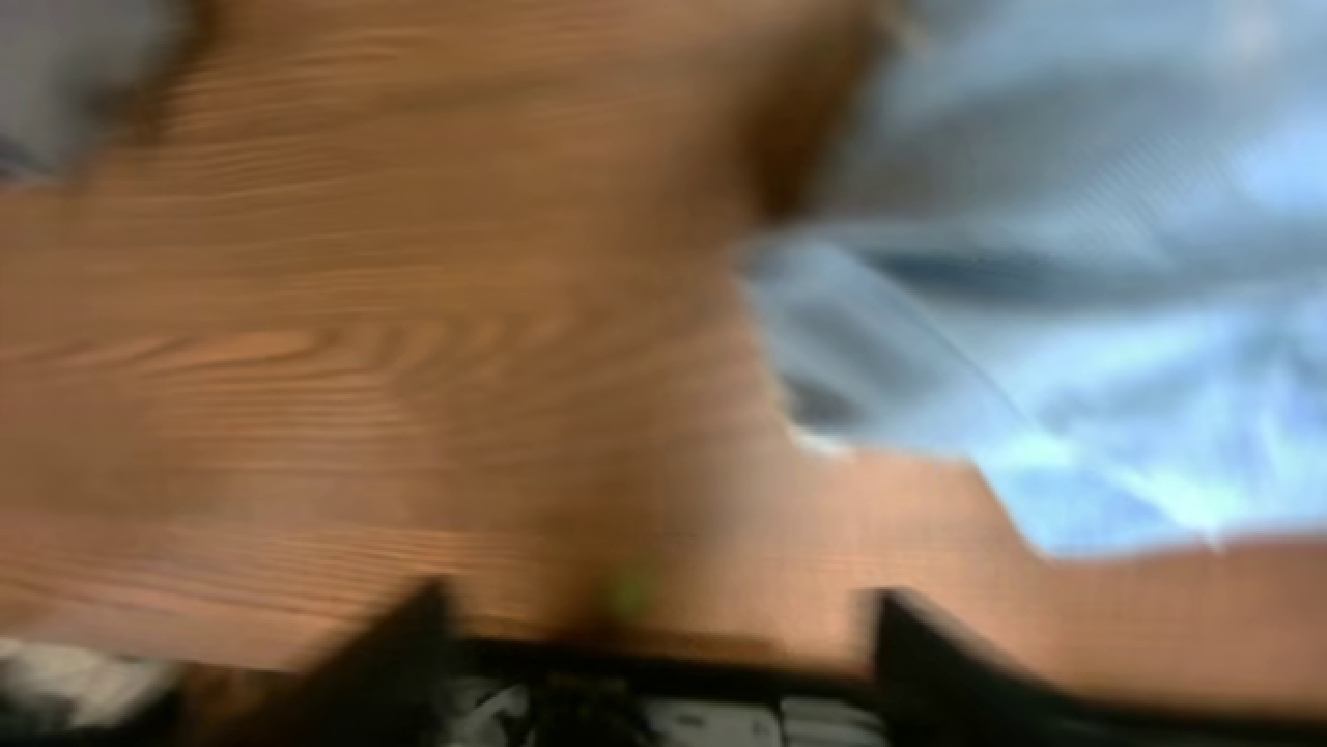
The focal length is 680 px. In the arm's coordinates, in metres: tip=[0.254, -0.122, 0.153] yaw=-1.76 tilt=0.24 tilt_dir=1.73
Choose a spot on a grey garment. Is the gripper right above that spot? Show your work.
Grey garment: at (1039, 293)
Spot straight below the gripper: (772, 234)
Gap right in the image: about 0.089 m
Gap up in the image: about -0.011 m
Image right, in the arm's axes = (cos(yaw), sin(yaw)) = (cos(-1.76), sin(-1.76)) = (-0.188, -0.982)
Image up, in the arm's axes = (-sin(yaw), cos(yaw)) = (0.982, -0.188)
Move = gap right * image right + gap up * image up = 0.089 * (-0.188, -0.982) + (-0.011) * (0.982, -0.188) = (-0.028, -0.085) m
Goal = tip + move = (0.254, -0.122) + (-0.028, -0.085) = (0.226, -0.207) m
Distance to move = sqrt((-0.028)^2 + (-0.085)^2) = 0.089 m
Lined up (within 0.02 m)? 0.089 >= 0.02, so no
